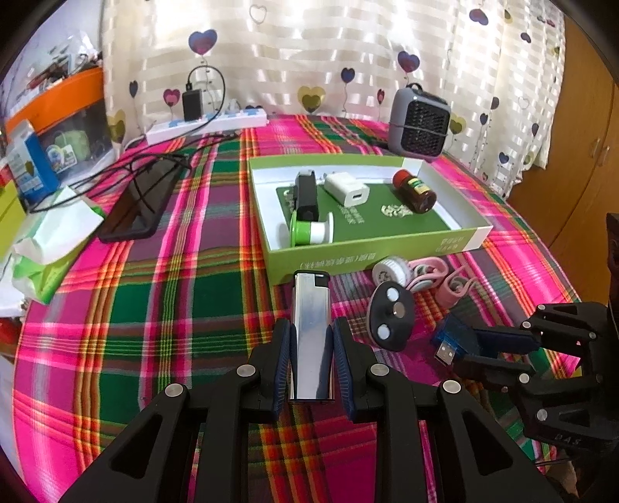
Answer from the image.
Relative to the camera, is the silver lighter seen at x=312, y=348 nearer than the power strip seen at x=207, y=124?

Yes

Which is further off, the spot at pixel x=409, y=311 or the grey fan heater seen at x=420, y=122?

The grey fan heater seen at x=420, y=122 lies farther out.

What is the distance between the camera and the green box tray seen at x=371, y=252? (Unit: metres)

0.171 metres from the camera.

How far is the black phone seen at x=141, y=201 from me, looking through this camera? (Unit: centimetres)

It's roughly 21.5 centimetres from the lens.

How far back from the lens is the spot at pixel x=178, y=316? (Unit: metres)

The depth is 0.145 metres.

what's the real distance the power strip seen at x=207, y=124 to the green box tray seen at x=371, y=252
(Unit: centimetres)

Somewhere around 41.4 centimetres.

